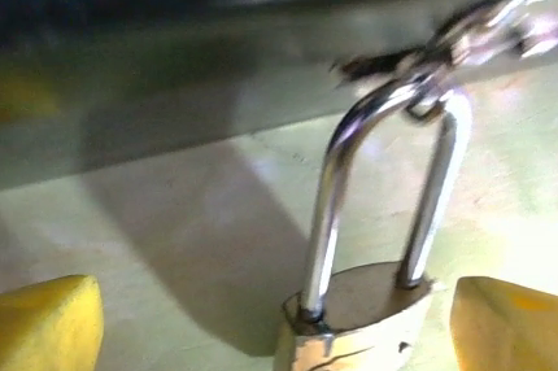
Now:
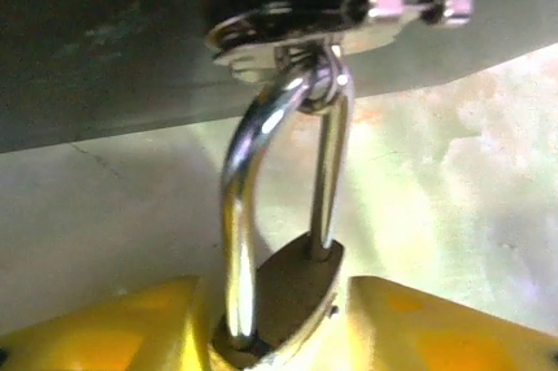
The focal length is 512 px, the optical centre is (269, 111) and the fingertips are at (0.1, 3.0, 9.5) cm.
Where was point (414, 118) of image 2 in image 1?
out of view
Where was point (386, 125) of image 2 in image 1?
[533, 85]
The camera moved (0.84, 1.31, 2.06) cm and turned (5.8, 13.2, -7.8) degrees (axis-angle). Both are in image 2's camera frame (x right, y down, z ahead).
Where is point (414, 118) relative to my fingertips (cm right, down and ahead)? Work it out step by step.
In image 1: out of view, so can't triangulate
Depth: about 15.6 cm
Right of the camera = (x - centre x) * depth / focal length = (414 - 269) * 15.6 / 512 = 4.4 cm
Down from the camera = (y - centre y) * depth / focal length = (118 - 111) * 15.6 / 512 = 0.2 cm
Offset = (right, down, depth) - fingertips = (4.4, 0.2, 15.6) - (0.1, 3.0, 9.5) = (4.3, -2.8, 6.1) cm
Would closing now pinch that exact spot? no
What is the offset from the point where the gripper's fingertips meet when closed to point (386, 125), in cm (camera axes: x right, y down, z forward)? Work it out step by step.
In image 1: (533, 85)
Lens distortion: small
Corrected for the turn = (533, 85) rotated by (-5.8, -13.2, 7.8) degrees = (396, 162)
Parallax in y = 162 - 125 = 37 px
Pixels from centre = 162 - 111 = 51 px
Depth = (focal length * move down - pixels from centre * move ahead) / parallax = (512 * 1.31 - 51 * 2.06) / 37 = (670.72 - 105.06) / 37 = 565.66 / 37 = 15.3 cm
Right of the camera = (x - centre x) * depth / focal length = (386 - 269) * 15.3 / 512 = 3.5 cm
Down from the camera = (y - centre y) * depth / focal length = (125 - 111) * 15.3 / 512 = 0.4 cm
Offset = (right, down, depth) - fingertips = (3.5, 0.4, 15.3) - (0.1, 3.0, 9.5) = (3.4, -2.6, 5.8) cm
Would closing now pinch that exact spot? no
